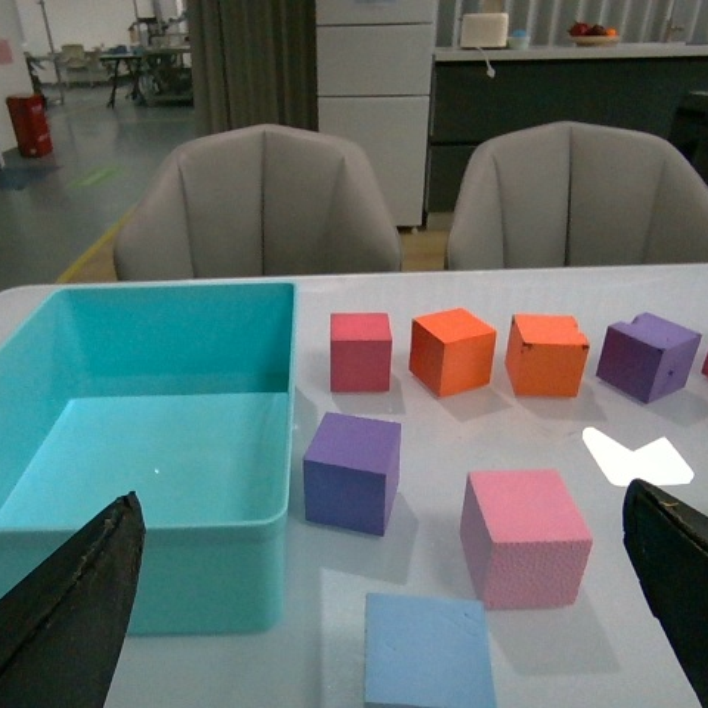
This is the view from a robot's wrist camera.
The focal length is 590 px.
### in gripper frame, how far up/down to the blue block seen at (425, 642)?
The gripper should go 19.0 cm down.

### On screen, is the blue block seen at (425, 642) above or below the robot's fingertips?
In the picture, the blue block seen at (425, 642) is below the robot's fingertips.

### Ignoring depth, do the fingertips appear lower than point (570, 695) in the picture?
No.

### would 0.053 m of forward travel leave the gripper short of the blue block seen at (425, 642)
yes

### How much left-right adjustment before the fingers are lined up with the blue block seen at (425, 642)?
4.6 cm right, more or less.

